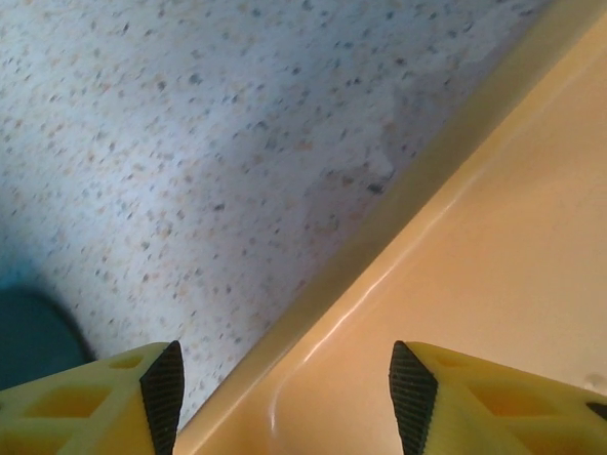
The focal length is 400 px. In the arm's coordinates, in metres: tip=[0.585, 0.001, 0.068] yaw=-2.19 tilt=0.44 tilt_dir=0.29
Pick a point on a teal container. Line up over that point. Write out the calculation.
Teal container: pixel (13, 339)
Spot straight below the gripper: (286, 362)
Gap right in the picture ~ -0.135 m
Gap up in the picture ~ -0.033 m, after correcting for the viewing angle (in raw pixels, the point is above the landing spot)
Picture right, in the arm's axes = (cos(yaw), sin(yaw)) = (cos(-2.19), sin(-2.19)) = (-0.580, -0.814)
Picture up, in the arm's axes = (-sin(yaw), cos(yaw)) = (0.814, -0.580)
Move = gap right * picture right + gap up * picture up = -0.135 * (-0.580, -0.814) + (-0.033) * (0.814, -0.580) = (0.051, 0.129) m
Goal = tip + move = (0.585, 0.001) + (0.051, 0.129) = (0.636, 0.130) m
Distance to move = sqrt(0.051**2 + 0.129**2) = 0.139 m
Already lined up (within 0.02 m)? 0.139 >= 0.02, so no
